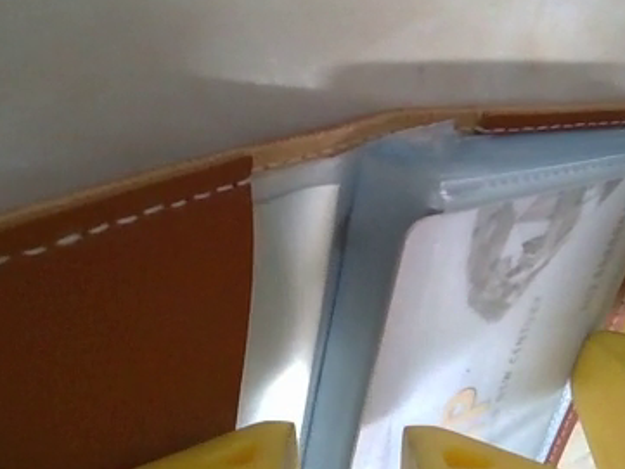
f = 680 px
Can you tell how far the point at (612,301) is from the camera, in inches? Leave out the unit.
5.1

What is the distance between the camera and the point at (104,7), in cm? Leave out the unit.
6.9

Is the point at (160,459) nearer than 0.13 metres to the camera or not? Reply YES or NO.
YES.

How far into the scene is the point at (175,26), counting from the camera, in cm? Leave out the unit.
7.4

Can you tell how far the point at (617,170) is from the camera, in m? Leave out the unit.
0.105

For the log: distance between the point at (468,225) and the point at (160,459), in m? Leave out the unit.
0.048

